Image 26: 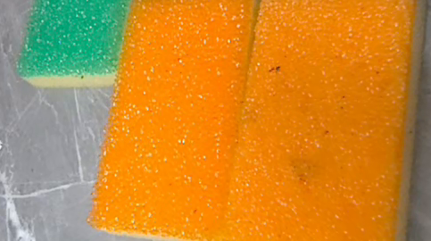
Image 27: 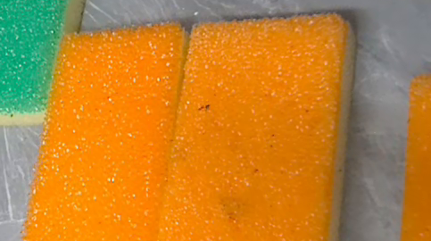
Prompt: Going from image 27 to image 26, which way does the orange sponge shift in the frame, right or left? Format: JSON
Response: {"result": "right"}

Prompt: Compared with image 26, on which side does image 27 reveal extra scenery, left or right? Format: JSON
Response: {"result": "right"}

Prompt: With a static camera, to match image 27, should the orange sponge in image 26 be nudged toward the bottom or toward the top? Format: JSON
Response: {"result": "toward the bottom"}

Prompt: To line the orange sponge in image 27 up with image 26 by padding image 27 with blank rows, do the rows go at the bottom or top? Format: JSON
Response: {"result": "bottom"}

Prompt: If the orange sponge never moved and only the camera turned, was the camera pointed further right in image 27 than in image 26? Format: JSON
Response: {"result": "yes"}

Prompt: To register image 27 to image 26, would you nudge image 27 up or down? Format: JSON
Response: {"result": "up"}

